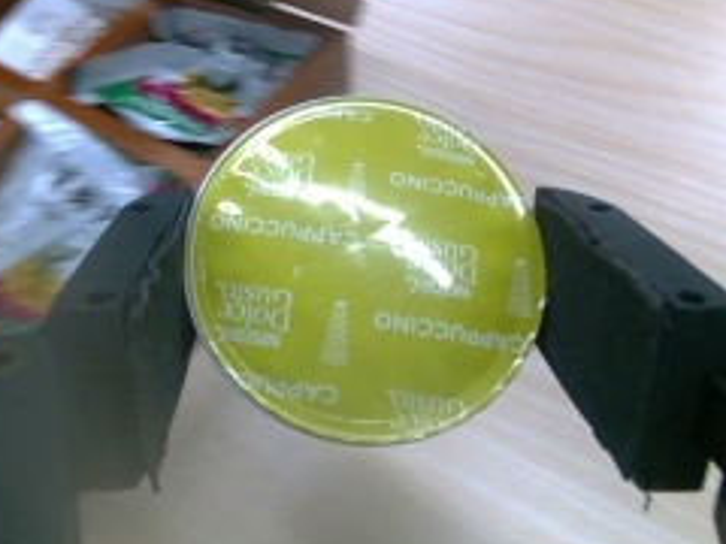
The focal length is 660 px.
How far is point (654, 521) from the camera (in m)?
0.164
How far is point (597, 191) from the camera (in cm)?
22.1
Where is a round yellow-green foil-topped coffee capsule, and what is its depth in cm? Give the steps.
Pixel: (364, 264)
Endpoints: (186, 270), (542, 270)
Size in the image = 542 − 186 = 356 px
True size ≈ 4.8 cm
Distance = focal length × true size / size in the image = 660 × 4.8 / 356 = 8.9 cm
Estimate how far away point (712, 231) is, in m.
0.209
